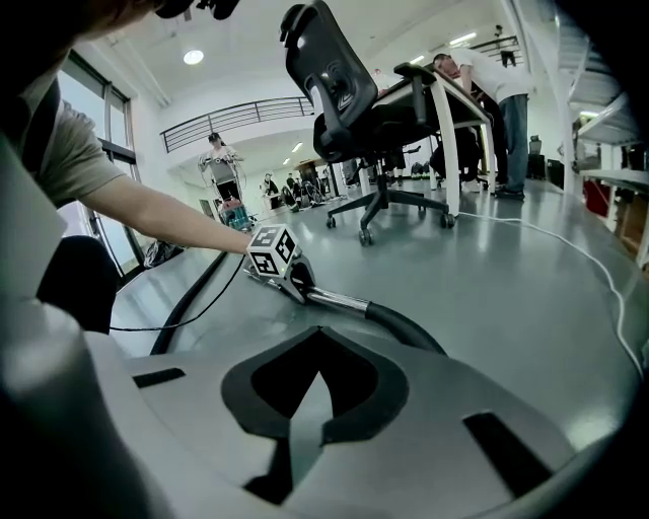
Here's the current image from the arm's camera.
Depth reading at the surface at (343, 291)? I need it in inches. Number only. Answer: 15.4
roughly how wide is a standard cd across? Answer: about 12 cm
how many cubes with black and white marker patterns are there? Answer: just one
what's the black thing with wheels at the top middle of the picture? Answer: an office chair
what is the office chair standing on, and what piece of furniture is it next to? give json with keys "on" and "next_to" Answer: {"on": "floor", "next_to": "desk"}
